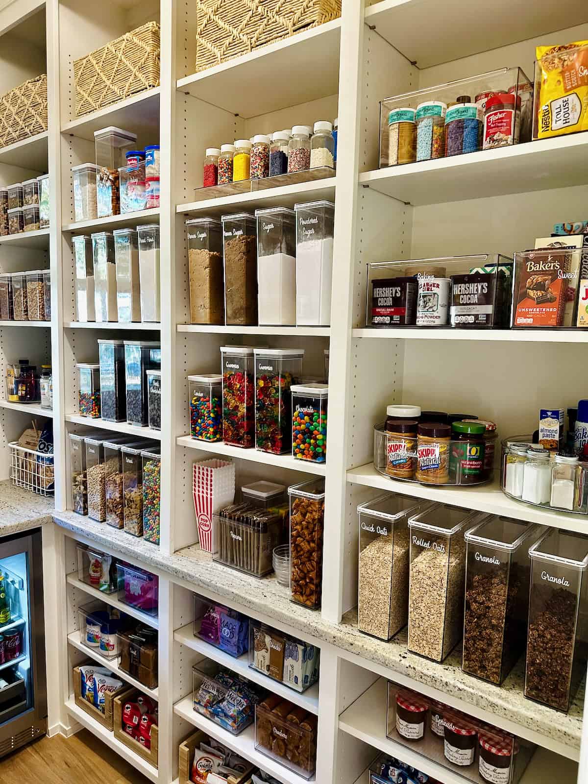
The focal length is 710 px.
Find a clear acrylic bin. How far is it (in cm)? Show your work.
Pixel: (496, 596)
Endpoints: (490, 682), (502, 517)
Apparent size = √((502 - 490)² + (682 - 517)²) = 165 px
Physical size ≈ 31.2 cm
Distance = focal length · physical size / apparent size = 710 · 31.2 / 165 = 134.3 cm
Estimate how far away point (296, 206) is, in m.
1.550
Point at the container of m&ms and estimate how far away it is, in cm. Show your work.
Pixel: (309, 422)
Endpoints: (309, 383), (309, 459)
Apparent size = 459 - 383 = 76 px
Physical size ≈ 16.9 cm
Distance = focal length · physical size / apparent size = 710 · 16.9 / 76 = 157.9 cm
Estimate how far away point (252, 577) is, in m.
1.742
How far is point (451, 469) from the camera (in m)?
1.409
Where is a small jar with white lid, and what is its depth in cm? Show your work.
Pixel: (322, 146)
Endpoints: (319, 168), (323, 121)
Apparent size = √((323 - 319)² + (168 - 121)²) = 47 px
Physical size ≈ 10.2 cm
Distance = focal length · physical size / apparent size = 710 · 10.2 / 47 = 154.1 cm
